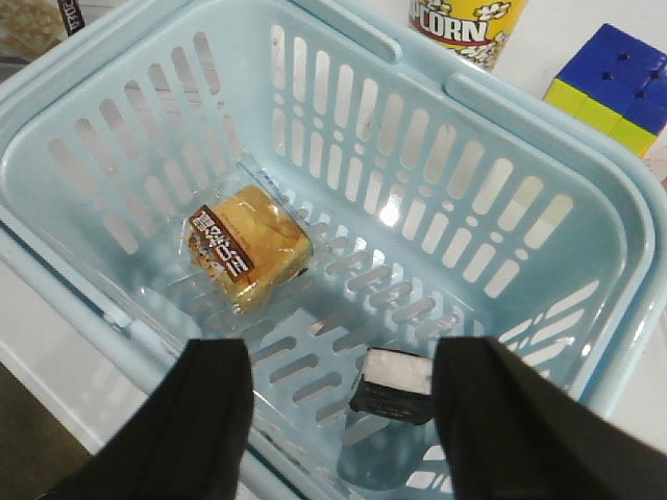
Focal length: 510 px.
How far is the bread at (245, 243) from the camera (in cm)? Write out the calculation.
Actual span ≈ 7.6 cm
Edge pixels: (214, 207), (280, 284)
Span in the image = √((280 - 214)² + (284 - 207)²) = 101 px
Distance = focal length · actual span / span in the image = 510 · 7.6 / 101 = 38.4 cm
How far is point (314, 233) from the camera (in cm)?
43.7
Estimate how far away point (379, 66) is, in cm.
30.6
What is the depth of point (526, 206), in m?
0.31
